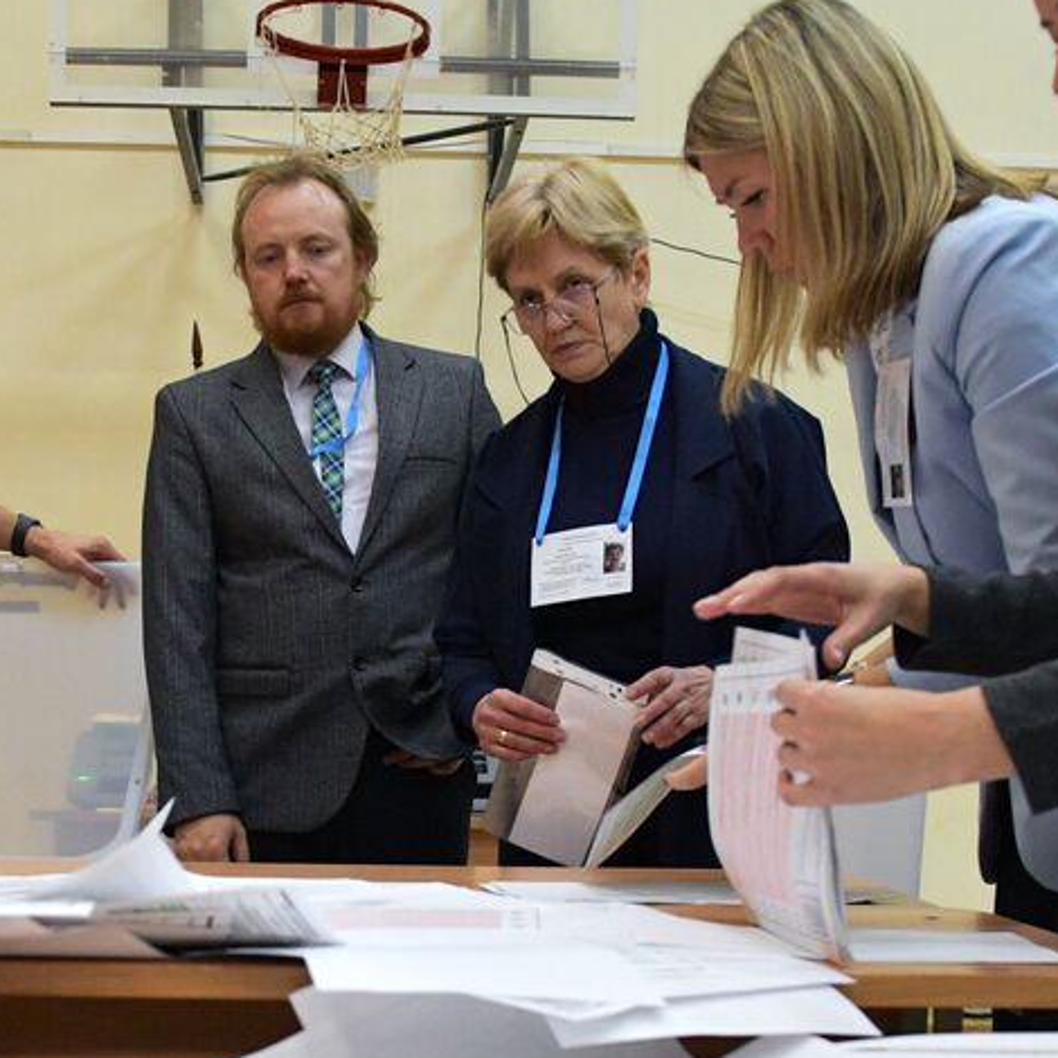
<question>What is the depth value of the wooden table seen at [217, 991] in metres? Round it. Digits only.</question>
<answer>1.4</answer>
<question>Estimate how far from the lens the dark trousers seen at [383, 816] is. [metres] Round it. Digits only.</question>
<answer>3.0</answer>
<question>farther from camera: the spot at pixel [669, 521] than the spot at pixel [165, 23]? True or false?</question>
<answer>false</answer>
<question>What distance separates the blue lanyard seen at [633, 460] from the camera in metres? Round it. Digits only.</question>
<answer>2.7</answer>
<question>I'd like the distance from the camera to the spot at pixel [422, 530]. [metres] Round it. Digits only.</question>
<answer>3.0</answer>
